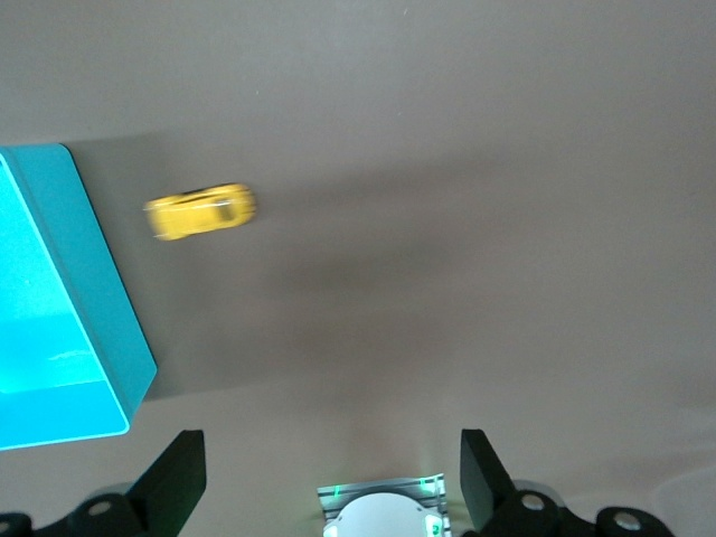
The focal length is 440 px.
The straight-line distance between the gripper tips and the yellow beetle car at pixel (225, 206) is 0.371 m.
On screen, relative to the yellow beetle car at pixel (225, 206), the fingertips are lower.
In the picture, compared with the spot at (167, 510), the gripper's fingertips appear higher.
